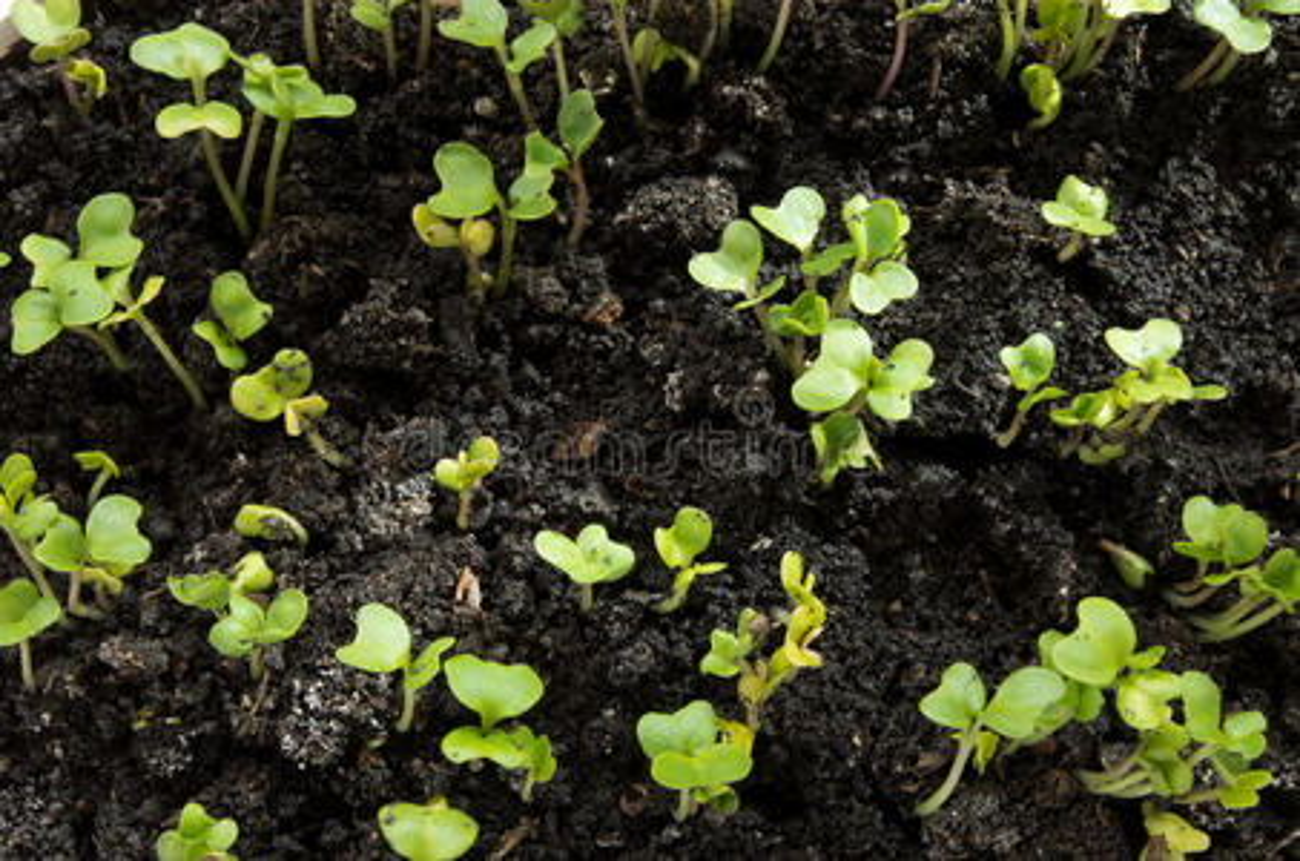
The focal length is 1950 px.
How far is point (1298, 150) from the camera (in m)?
0.363
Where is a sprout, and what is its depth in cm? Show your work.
Pixel: (492, 710)
Endpoints: (469, 655), (532, 796)
Apparent size = √((532 - 469)² + (796 - 655)²) = 154 px
Real size ≈ 2.3 cm
Depth = focal length · real size / apparent size = 1950 · 2.3 / 154 = 29.1 cm
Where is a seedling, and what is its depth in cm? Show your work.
Pixel: (782, 655)
Endpoints: (738, 695), (813, 578)
Apparent size = √((813 - 738)² + (695 - 578)²) = 139 px
Real size ≈ 2.2 cm
Depth = focal length · real size / apparent size = 1950 · 2.2 / 139 = 30.9 cm
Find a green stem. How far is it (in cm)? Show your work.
Pixel: (274, 170)
Endpoints: (262, 228), (285, 121)
Apparent size = √((285 - 262)² + (228 - 121)²) = 109 px
Real size ≈ 1.9 cm
Depth = focal length · real size / apparent size = 1950 · 1.9 / 109 = 34.0 cm
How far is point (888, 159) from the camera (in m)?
0.352
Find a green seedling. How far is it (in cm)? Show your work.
Pixel: (93, 288)
Endpoints: (38, 233), (202, 408)
Apparent size = √((202 - 38)² + (408 - 233)²) = 240 px
Real size ≈ 3.9 cm
Depth = focal length · real size / apparent size = 1950 · 3.9 / 240 = 31.7 cm
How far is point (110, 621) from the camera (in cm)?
32.3
